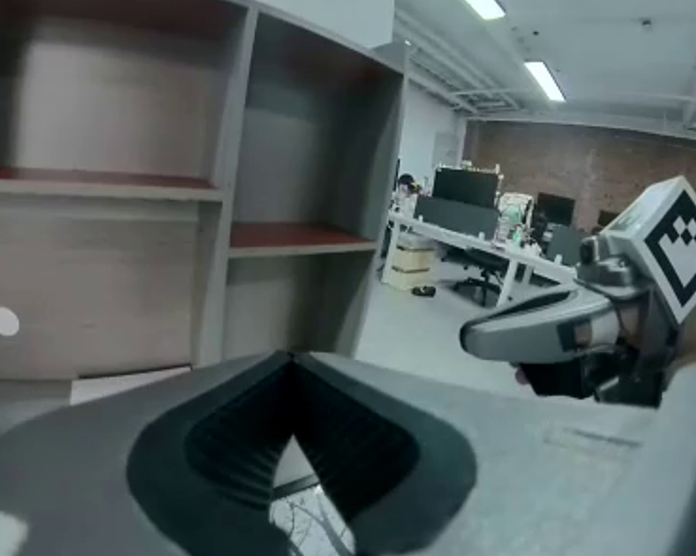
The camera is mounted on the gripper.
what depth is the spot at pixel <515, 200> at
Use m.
3.1 metres.

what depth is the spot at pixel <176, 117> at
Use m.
0.3 metres.

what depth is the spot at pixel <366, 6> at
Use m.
0.4 metres.

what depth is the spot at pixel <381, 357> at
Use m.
1.9 metres.

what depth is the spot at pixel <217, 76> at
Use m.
0.3 metres.

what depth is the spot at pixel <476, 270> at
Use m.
4.2 metres.

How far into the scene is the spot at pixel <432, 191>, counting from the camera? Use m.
2.6 metres.

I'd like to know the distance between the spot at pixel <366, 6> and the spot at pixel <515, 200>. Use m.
3.3 metres.

